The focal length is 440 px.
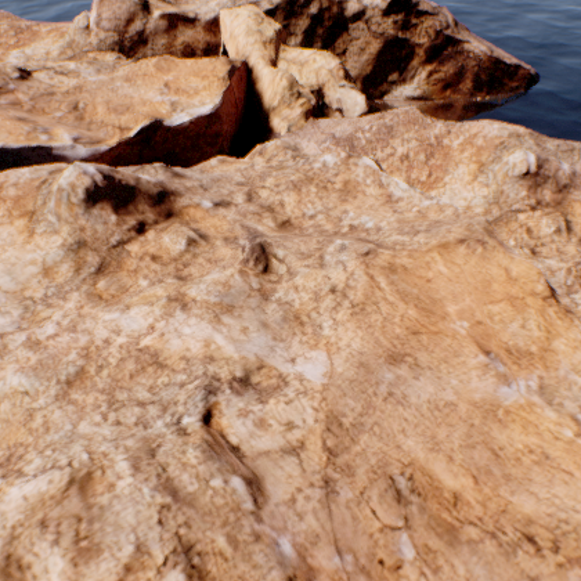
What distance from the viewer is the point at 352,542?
1103 centimetres

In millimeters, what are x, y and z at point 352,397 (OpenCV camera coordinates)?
(1980, 3552, 14217)

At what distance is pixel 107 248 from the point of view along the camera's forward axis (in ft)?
66.9

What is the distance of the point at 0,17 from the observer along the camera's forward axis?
5565 centimetres

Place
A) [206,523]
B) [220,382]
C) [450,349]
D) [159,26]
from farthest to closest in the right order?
[159,26] → [450,349] → [220,382] → [206,523]

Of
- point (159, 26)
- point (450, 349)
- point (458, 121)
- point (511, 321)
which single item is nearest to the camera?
point (450, 349)

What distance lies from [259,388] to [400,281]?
22.5ft

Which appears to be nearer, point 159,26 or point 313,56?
point 313,56

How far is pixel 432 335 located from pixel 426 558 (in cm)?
720

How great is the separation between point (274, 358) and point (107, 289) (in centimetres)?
878

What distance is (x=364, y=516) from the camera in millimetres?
11703

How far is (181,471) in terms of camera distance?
10975 millimetres

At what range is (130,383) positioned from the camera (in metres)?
14.5

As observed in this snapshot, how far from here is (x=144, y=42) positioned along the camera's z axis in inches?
2019

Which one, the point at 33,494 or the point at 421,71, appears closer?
the point at 33,494

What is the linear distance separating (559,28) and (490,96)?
30612mm

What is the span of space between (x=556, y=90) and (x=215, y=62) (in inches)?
1740

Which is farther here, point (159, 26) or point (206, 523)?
point (159, 26)

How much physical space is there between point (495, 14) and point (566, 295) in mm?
74086

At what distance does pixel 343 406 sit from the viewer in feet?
45.9

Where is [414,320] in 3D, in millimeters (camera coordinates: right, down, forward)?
(4362, 1160, 16026)

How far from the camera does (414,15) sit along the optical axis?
183 ft

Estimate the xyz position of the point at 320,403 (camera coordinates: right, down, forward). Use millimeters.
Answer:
(936, 3676, 13937)
